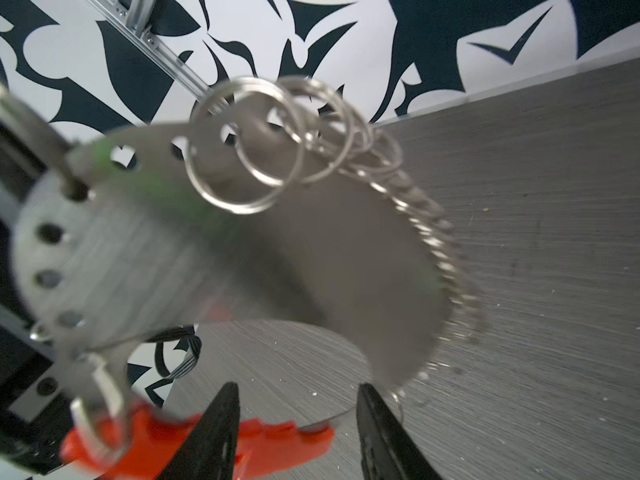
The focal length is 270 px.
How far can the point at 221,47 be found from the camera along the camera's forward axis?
1.792 ft

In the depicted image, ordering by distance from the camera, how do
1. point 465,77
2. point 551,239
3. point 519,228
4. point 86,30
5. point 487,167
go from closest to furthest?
point 551,239, point 519,228, point 487,167, point 465,77, point 86,30

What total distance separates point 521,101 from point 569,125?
0.070m

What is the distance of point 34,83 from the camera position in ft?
1.530

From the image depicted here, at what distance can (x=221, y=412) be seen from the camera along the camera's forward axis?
0.075 m

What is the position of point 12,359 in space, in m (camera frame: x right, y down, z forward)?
(-0.106, 0.038, 0.083)

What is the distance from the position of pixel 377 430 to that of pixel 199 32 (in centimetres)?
68.9

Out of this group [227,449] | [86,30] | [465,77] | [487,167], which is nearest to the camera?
[227,449]

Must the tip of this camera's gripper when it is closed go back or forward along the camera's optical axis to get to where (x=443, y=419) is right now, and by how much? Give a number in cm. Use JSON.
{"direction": "forward", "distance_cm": 18.5}

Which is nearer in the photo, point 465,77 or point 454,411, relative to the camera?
point 454,411

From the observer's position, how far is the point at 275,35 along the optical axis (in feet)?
1.589

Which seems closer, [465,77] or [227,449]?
[227,449]

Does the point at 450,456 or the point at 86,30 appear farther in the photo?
the point at 86,30

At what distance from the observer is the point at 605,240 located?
0.266m

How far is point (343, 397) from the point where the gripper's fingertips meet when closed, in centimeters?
29.3

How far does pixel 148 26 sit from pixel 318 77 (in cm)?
38.8

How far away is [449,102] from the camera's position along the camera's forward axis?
0.471 meters

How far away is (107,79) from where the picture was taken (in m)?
0.546

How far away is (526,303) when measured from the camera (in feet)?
0.917

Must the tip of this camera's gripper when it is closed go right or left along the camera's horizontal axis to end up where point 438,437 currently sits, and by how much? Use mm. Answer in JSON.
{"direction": "right", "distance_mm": 125}

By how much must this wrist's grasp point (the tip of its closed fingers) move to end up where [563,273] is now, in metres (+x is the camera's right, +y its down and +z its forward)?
(0.236, -0.022, 0.180)

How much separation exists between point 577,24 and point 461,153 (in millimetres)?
164

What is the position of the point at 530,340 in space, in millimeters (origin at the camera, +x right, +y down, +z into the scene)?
(193, 87, 265)

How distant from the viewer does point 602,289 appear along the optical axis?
0.252 m

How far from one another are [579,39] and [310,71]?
0.380 metres

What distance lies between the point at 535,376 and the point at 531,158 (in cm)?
22.4

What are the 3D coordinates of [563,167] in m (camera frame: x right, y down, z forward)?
(0.258, -0.073, 0.311)
